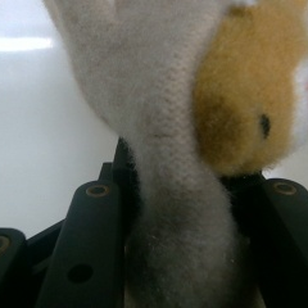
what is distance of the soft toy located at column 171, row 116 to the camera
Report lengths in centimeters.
around 7 cm

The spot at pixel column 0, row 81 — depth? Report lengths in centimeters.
around 14 cm

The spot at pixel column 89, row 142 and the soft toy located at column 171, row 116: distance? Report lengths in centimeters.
around 9 cm

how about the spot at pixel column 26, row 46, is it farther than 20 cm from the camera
no

